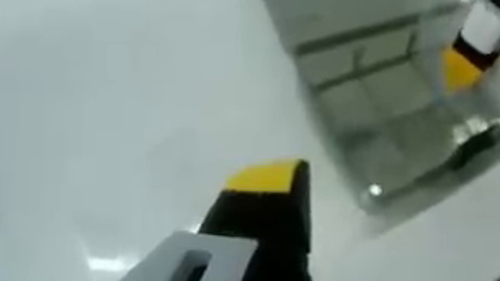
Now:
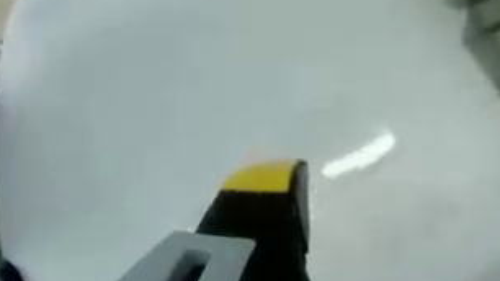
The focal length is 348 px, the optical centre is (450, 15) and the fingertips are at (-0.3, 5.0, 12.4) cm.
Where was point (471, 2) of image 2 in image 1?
[299, 53]
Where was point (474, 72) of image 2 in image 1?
[305, 126]
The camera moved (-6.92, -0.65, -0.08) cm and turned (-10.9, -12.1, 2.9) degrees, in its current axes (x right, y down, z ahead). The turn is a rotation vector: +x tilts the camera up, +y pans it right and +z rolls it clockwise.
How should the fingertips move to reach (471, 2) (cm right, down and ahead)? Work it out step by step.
Match in image 1: (299, 53)
Lens distortion: too large to triangulate
Depth ≈ 24.4 cm
Right of the camera = (x - centre x) · depth / focal length = (471 - 450) · 24.4 / 348 = 1.5 cm
Down from the camera = (y - centre y) · depth / focal length = (2 - 15) · 24.4 / 348 = -0.9 cm
From the fingertips = (right, down, depth) - fingertips = (1.5, -0.9, 24.4) - (-0.3, 5.0, 12.4) = (1.8, -5.9, 12.0) cm
Between the fingers? no
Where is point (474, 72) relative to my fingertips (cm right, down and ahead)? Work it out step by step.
Match in image 1: (305, 126)
Lens distortion: too large to triangulate
Depth ≈ 25.5 cm
Right of the camera = (x - centre x) · depth / focal length = (474 - 450) · 25.5 / 348 = 1.8 cm
Down from the camera = (y - centre y) · depth / focal length = (72 - 15) · 25.5 / 348 = 4.2 cm
From the fingertips = (right, down, depth) - fingertips = (1.8, 4.2, 25.5) - (-0.3, 5.0, 12.4) = (2.1, -0.8, 13.1) cm
Between the fingers? no
